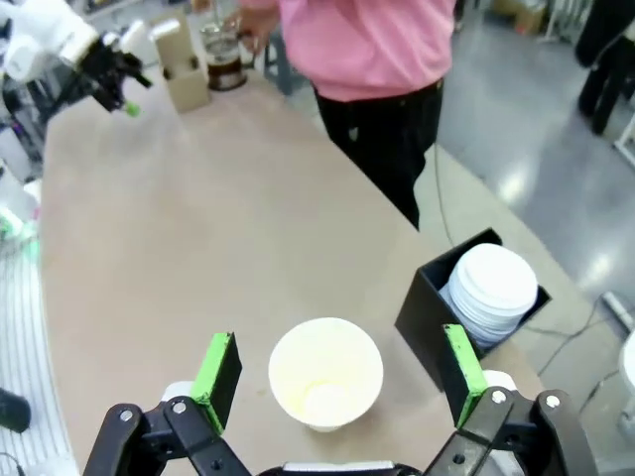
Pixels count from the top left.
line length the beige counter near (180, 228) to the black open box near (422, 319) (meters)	0.400
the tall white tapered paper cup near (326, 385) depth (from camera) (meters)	0.414
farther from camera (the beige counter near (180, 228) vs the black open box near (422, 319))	beige counter
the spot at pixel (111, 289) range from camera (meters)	0.498
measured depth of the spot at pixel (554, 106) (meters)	2.332
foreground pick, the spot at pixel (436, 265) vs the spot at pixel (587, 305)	spot at pixel (436, 265)
